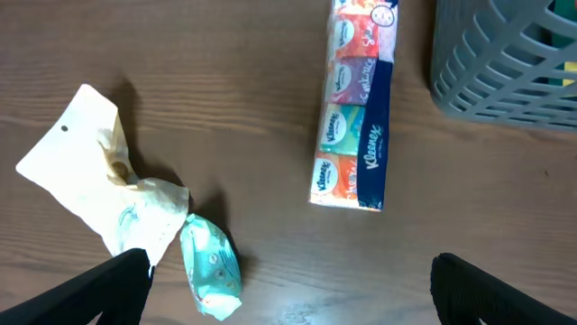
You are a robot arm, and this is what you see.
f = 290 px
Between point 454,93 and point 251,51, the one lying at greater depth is point 251,51.
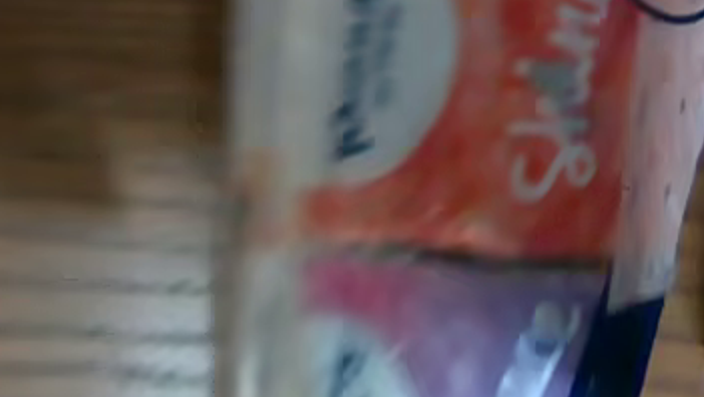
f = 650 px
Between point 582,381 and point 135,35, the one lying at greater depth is point 135,35.
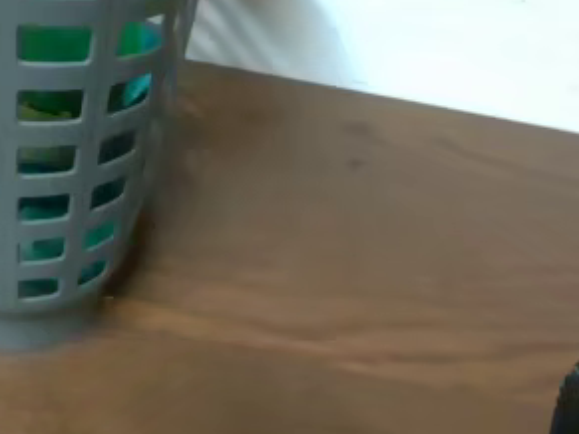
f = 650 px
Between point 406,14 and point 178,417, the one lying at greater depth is point 406,14.
